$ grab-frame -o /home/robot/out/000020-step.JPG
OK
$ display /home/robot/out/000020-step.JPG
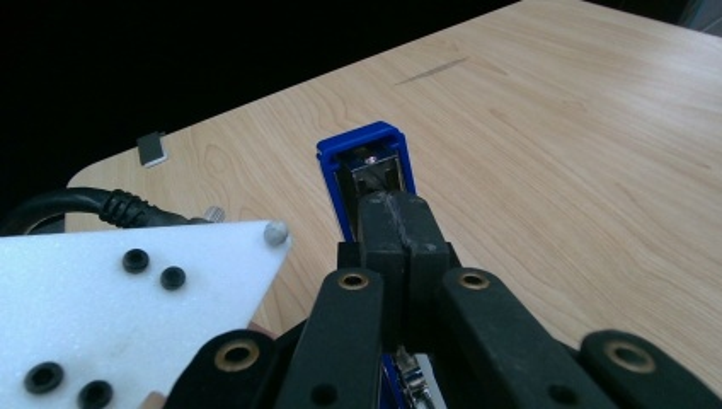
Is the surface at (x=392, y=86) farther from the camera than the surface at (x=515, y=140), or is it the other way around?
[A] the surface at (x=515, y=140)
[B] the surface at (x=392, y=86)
[B] the surface at (x=392, y=86)
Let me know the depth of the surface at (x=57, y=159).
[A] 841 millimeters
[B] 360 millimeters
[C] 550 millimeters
[C] 550 millimeters
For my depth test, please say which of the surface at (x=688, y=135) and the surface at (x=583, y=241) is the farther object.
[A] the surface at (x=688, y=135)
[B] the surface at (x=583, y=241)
[A] the surface at (x=688, y=135)
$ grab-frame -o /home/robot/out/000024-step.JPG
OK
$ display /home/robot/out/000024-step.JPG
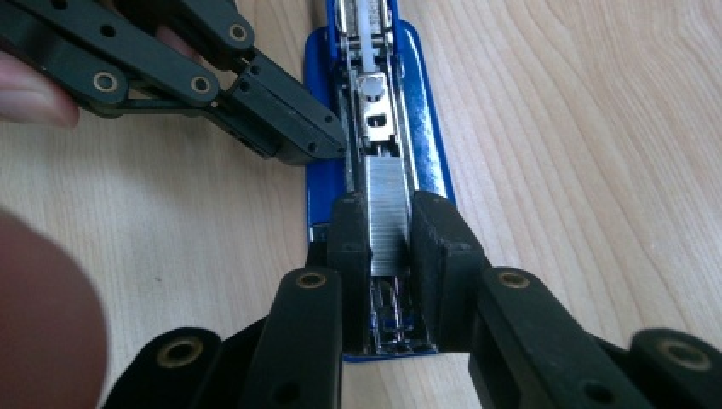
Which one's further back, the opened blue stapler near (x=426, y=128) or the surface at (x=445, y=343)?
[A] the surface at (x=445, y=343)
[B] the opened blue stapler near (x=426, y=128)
[B] the opened blue stapler near (x=426, y=128)
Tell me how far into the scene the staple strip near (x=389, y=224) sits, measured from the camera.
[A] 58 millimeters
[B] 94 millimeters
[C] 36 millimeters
[B] 94 millimeters
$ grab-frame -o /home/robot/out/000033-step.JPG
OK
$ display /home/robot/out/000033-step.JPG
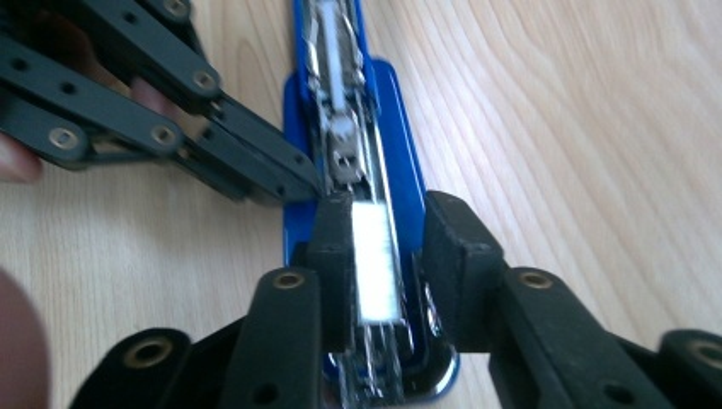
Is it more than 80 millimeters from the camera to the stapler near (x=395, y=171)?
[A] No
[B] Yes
[B] Yes
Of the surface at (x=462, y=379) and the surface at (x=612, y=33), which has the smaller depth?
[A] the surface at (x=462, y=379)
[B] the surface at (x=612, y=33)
[A] the surface at (x=462, y=379)
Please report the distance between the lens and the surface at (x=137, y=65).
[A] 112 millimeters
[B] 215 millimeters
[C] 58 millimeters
[A] 112 millimeters
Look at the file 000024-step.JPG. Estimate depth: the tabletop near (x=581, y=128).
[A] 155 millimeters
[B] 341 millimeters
[A] 155 millimeters
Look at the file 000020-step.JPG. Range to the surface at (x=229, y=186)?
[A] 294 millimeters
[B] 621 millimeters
[A] 294 millimeters
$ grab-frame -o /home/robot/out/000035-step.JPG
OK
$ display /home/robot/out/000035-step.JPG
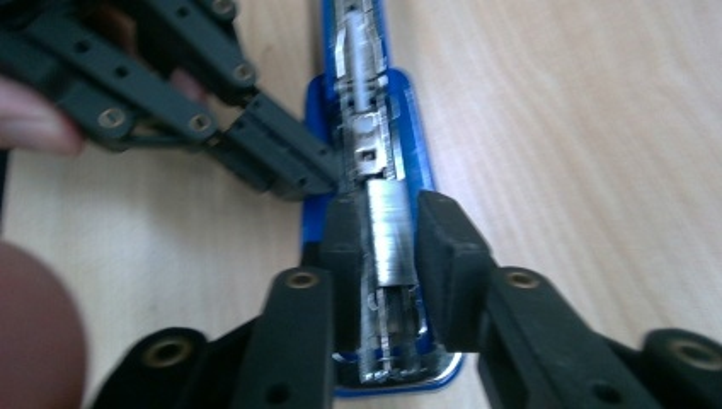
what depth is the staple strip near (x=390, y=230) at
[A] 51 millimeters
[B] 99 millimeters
[B] 99 millimeters
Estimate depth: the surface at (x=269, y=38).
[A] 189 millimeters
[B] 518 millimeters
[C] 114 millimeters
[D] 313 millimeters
[A] 189 millimeters
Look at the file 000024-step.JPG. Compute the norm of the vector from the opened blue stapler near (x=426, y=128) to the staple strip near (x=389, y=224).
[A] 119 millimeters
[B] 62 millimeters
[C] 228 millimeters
[B] 62 millimeters
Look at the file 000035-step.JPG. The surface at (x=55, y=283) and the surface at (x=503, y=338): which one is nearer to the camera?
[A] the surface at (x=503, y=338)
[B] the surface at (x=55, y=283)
[A] the surface at (x=503, y=338)
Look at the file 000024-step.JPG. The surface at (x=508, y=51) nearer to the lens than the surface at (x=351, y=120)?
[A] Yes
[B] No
[B] No
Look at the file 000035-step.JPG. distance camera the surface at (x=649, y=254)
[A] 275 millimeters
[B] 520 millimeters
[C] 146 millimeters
[C] 146 millimeters
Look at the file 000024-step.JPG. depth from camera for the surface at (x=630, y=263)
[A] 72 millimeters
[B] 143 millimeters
[B] 143 millimeters
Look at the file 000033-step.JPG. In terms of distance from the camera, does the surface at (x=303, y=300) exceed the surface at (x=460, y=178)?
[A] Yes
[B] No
[B] No
